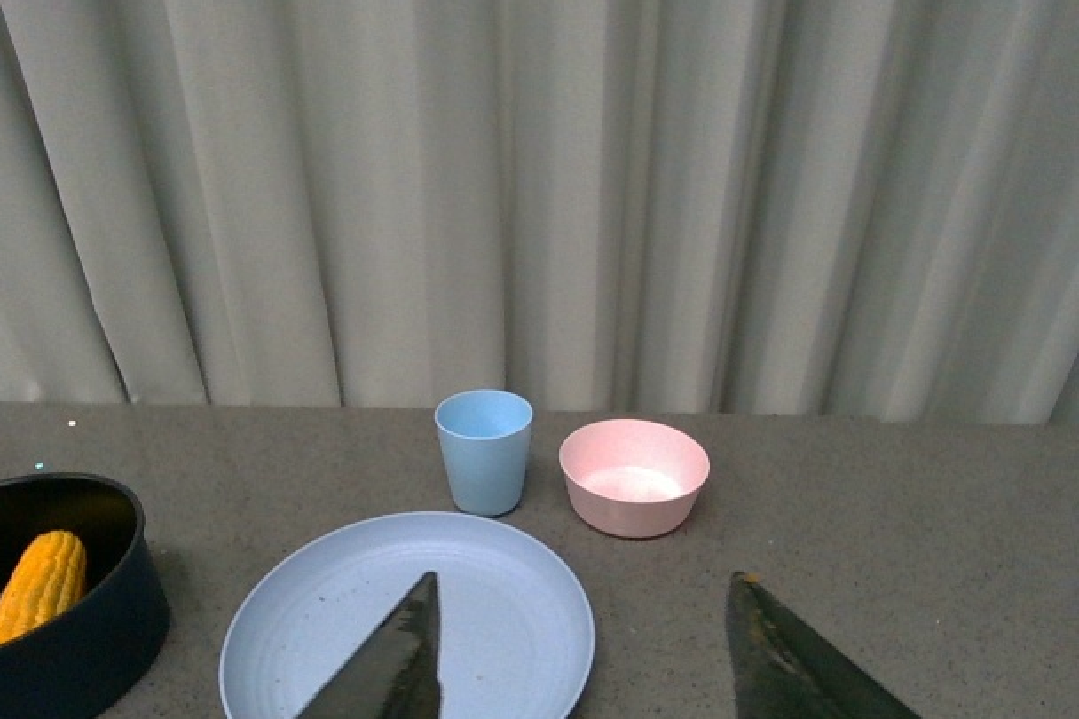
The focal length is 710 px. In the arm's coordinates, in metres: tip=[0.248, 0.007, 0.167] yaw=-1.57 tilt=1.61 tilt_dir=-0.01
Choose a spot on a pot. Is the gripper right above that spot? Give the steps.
Pot: pixel (50, 652)
Going straight down, the gripper lands: below the picture
Error right in the picture ≈ -0.258 m
Error up in the picture ≈ 0.197 m
Picture right, in the arm's axes = (cos(yaw), sin(yaw)) = (cos(-1.57), sin(-1.57)) = (0.001, -1.000)
Picture up, in the arm's axes = (-sin(yaw), cos(yaw)) = (1.000, 0.001)
Move = error right × picture right + error up × picture up = -0.258 × (0.001, -1.000) + 0.197 × (1.000, 0.001) = (0.197, 0.258) m
New position = tip + move = (0.248, 0.007) + (0.197, 0.258) = (0.445, 0.265) m
Length of the move = √(0.197² + 0.258²) = 0.325 m
Lined up (within 0.02 m)? 0.325 ≥ 0.02, so no
